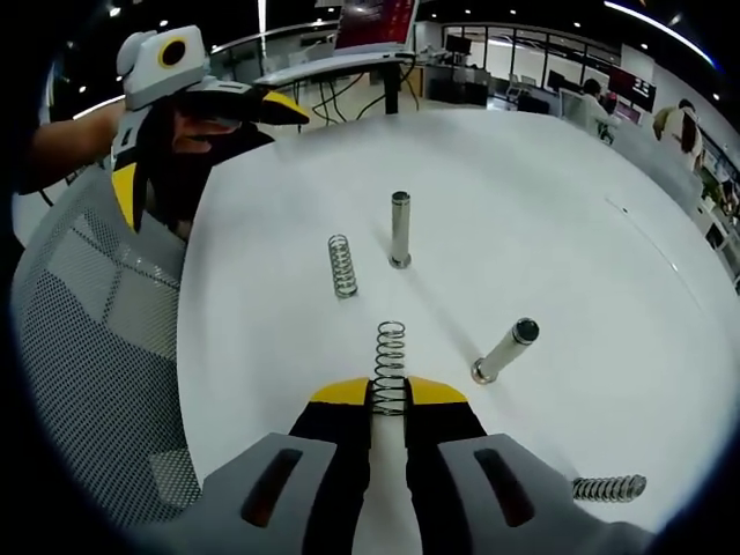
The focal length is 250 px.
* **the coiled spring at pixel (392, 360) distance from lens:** 137 millimetres
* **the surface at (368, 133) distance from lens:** 390 millimetres
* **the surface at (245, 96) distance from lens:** 146 millimetres
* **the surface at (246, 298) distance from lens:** 171 millimetres
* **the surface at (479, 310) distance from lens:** 155 millimetres
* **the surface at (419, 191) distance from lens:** 251 millimetres
